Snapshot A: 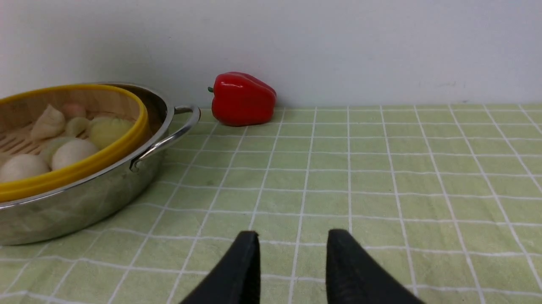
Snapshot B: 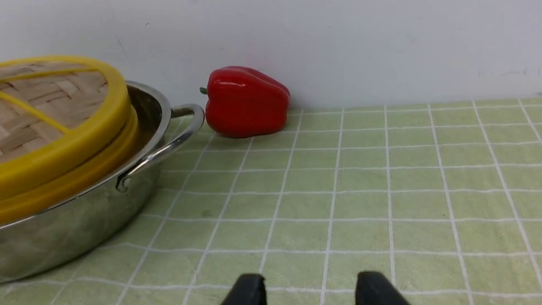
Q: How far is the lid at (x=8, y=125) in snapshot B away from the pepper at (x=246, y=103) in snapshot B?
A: 19.3 cm
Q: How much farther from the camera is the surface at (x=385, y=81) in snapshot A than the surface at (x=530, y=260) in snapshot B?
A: 19.0 cm
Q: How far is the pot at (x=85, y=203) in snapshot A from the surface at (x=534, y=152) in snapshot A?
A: 42.3 cm
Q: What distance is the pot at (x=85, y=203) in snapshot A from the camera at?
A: 30.9 cm
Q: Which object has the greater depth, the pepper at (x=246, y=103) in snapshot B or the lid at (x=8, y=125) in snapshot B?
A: the pepper
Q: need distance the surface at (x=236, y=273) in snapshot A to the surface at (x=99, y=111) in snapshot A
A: 41.1 cm
